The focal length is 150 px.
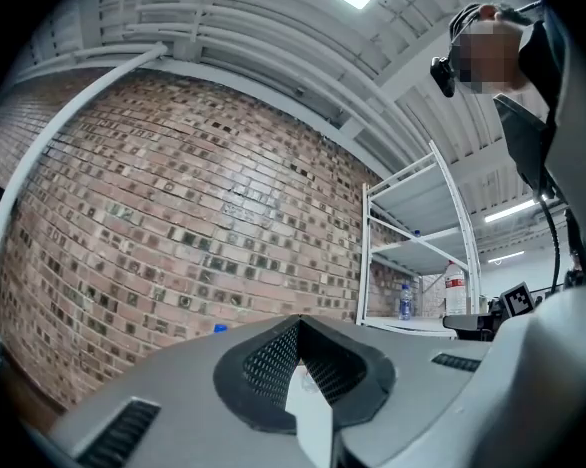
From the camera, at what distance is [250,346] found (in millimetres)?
61

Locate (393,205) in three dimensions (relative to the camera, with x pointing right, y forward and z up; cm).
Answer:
(81.2, 107.1, 23.5)

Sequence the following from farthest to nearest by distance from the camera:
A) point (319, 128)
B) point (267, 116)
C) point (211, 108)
point (319, 128)
point (267, 116)
point (211, 108)

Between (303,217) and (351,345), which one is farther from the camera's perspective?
(303,217)

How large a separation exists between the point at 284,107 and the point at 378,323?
1.672 metres

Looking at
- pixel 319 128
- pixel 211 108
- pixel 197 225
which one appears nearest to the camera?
pixel 197 225

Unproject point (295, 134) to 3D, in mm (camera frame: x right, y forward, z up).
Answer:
(12, 1019, 749)

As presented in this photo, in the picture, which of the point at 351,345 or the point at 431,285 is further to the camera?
the point at 431,285

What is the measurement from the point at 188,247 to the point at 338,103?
151.3 centimetres

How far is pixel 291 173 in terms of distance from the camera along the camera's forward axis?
0.893 meters

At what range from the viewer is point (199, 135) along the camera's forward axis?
27.26 inches

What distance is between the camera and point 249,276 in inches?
24.98

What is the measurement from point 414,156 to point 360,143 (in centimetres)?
63.9

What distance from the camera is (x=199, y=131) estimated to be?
2.287ft

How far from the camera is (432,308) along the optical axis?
1.233 m

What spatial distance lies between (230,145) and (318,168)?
59.4 centimetres

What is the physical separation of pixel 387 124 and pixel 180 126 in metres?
1.617

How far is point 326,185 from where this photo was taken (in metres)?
1.002

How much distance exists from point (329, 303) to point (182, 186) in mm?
940

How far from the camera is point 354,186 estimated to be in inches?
45.41

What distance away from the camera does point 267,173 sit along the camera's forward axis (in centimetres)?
81.8

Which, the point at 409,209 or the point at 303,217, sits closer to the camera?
the point at 303,217

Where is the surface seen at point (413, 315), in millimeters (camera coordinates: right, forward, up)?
(1181, 1128, -812)
